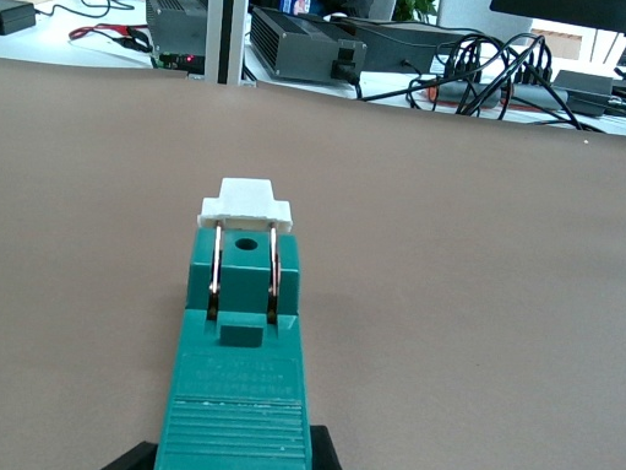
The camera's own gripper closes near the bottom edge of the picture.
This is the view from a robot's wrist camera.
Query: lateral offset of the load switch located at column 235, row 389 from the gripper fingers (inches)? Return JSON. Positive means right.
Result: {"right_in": 0.1}
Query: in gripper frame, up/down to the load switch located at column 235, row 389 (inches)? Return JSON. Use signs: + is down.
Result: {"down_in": -1.1}
